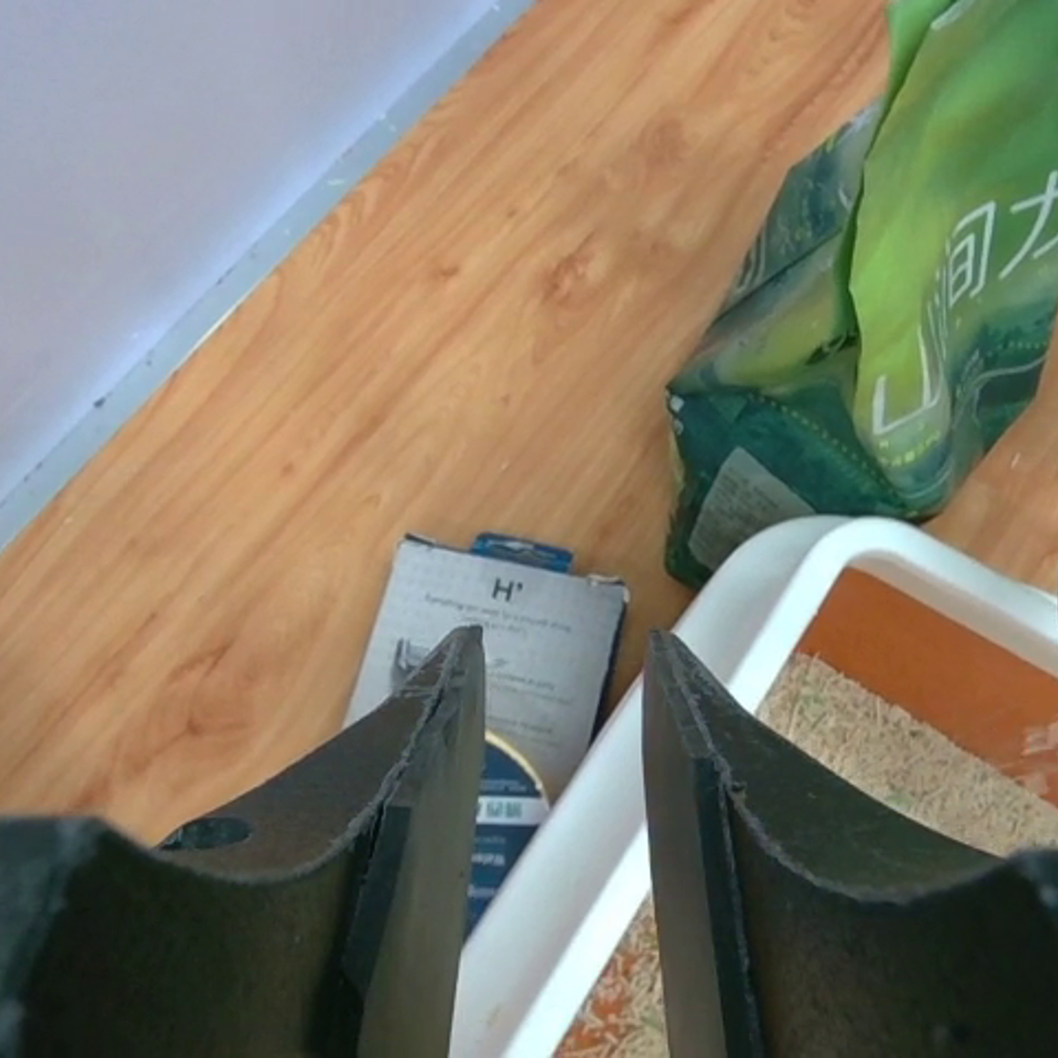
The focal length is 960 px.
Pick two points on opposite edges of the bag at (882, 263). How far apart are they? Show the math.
Actual size ≈ 13.7 cm
Edge pixels: (774, 202), (1043, 354)
Size in the image = √((1043 - 774)² + (354 - 202)²) = 309 px
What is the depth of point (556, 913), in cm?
29.7
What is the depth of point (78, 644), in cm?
49.0
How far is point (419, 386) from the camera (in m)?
0.536
